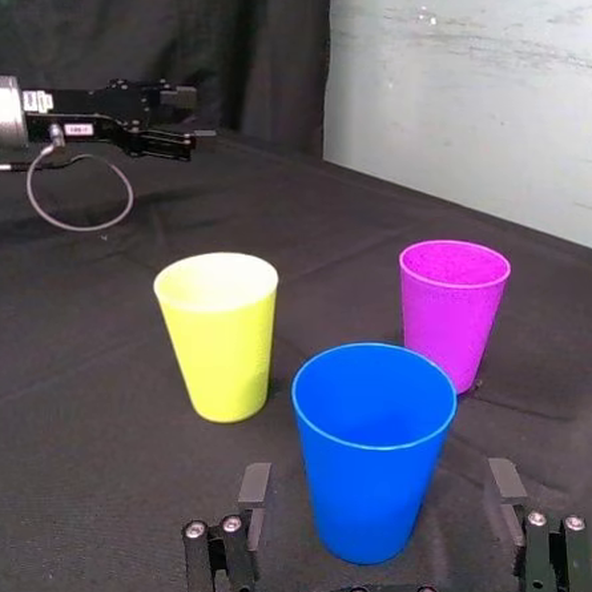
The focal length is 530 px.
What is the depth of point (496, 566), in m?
0.230
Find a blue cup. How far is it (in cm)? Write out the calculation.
Location: (373, 430)
Edge pixels: (364, 343), (402, 550)
Size in the image = √((402 - 364)² + (550 - 343)²) = 210 px
Actual size ≈ 9.3 cm
Distance from the camera = focal length · actual size / size in the image = 530 · 9.3 / 210 = 23.5 cm
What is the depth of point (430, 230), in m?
0.552
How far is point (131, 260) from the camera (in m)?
0.471
